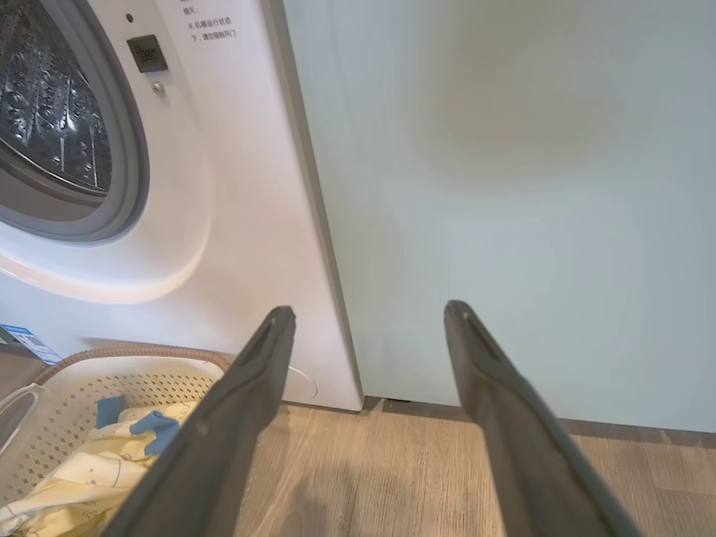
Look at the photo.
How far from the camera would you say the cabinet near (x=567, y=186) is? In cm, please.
Estimated at 22.8 cm.
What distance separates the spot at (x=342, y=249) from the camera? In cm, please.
Around 30.3 cm.
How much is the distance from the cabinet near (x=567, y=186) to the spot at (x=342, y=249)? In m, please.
It comes to 0.169 m.
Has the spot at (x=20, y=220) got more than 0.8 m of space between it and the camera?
no
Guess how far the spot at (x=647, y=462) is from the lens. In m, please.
It's 0.442 m away.
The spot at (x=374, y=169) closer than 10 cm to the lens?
no
